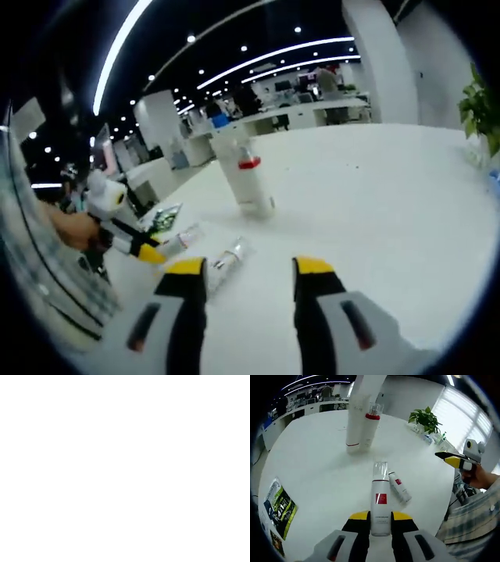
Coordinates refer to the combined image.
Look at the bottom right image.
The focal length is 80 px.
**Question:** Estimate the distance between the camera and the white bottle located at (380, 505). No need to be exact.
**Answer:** The white bottle located at (380, 505) sits about 10 centimeters away.

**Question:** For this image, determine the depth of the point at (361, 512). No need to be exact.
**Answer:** The depth is 10 centimeters.

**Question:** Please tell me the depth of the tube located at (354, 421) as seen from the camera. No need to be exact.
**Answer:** Somewhere near 17 centimeters.

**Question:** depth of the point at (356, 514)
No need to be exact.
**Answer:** It's 9 centimeters away.

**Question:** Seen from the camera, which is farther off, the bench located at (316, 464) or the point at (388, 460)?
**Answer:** My answer is the point at (388, 460).

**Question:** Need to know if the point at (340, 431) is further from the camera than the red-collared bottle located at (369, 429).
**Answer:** Yes

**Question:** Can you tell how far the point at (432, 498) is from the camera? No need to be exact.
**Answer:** The depth is 24 centimeters.

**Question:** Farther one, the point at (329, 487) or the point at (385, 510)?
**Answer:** The more distant is the point at (329, 487).

